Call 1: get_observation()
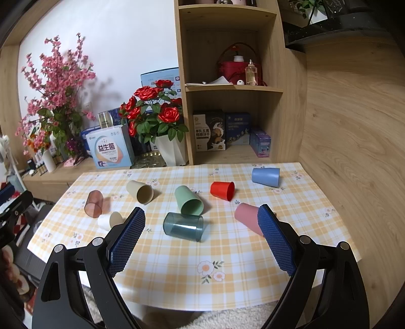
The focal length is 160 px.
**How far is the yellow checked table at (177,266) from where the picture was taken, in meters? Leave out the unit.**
0.320

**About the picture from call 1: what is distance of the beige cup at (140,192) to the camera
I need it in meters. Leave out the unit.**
0.537

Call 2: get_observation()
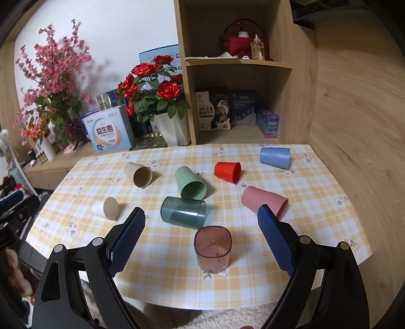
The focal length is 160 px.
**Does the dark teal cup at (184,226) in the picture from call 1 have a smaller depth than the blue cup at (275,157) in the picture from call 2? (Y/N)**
Y.

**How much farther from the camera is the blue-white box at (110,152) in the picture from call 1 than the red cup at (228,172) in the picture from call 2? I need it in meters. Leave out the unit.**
0.352

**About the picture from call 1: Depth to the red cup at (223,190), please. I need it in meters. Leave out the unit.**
0.488

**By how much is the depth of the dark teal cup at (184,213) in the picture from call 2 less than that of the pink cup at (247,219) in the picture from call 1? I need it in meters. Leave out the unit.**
0.061

